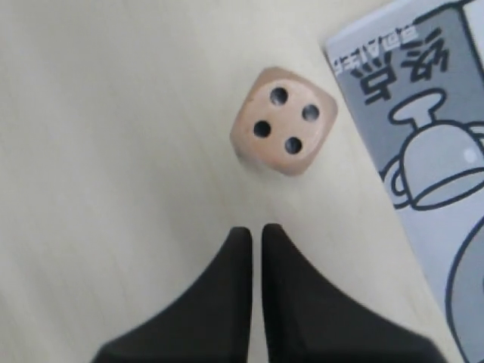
**Question:** What gripper opening do I need for the die (centimeters)? Number only.
**Answer:** 2.9

**Question:** Estimate how far from the lens the die is. Answer in centimeters. Number only.
**Answer:** 11.9

